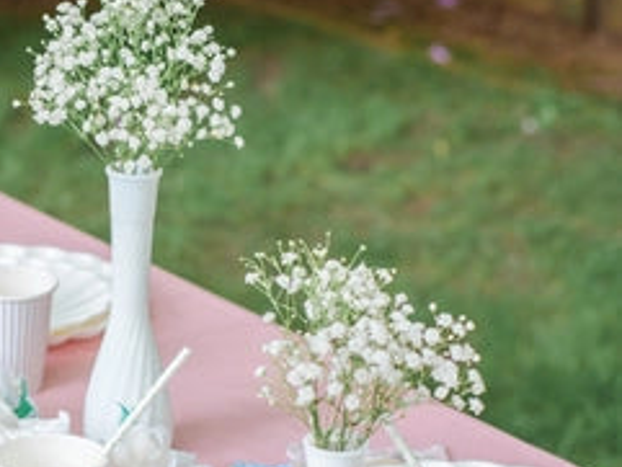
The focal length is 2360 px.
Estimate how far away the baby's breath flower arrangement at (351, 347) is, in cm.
158.8
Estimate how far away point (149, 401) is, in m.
1.840
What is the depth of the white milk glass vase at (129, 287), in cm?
196.8
